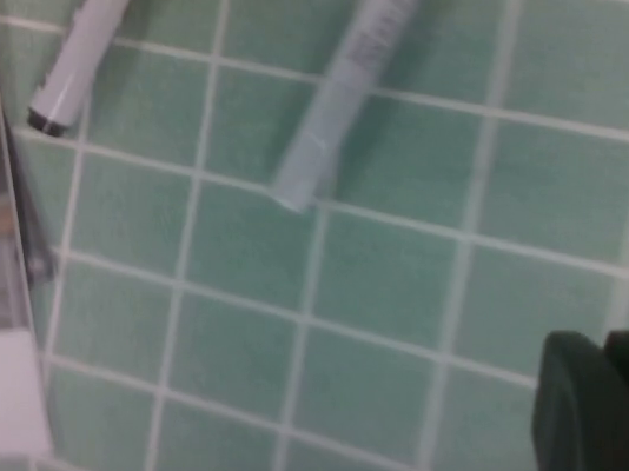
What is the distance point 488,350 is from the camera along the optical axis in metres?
0.242

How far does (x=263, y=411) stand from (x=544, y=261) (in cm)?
11.5

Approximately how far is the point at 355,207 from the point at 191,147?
67 millimetres

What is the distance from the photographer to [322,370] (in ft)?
0.850

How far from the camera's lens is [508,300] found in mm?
239

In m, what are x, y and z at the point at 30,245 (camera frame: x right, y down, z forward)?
(-0.115, 0.004, 0.289)

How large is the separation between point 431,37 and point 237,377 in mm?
142

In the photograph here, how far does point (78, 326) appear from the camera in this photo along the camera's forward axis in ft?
0.941

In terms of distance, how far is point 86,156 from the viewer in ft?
0.921

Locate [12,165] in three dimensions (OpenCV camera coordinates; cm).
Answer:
(-12.2, -2.8, 29.0)

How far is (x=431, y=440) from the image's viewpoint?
248 mm

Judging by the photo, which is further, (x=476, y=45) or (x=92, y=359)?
(x=92, y=359)

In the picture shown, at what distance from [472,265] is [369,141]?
0.184ft

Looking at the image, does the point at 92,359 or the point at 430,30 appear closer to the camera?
the point at 430,30

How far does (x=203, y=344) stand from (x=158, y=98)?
0.095 meters

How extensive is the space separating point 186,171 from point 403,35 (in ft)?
0.305

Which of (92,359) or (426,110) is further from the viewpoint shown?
(92,359)

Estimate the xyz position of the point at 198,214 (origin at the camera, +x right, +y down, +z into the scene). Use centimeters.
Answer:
(-4.4, -0.8, 26.9)

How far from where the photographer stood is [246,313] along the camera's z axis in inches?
10.49

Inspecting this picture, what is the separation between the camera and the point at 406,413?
9.87 inches

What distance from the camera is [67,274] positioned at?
0.287 m
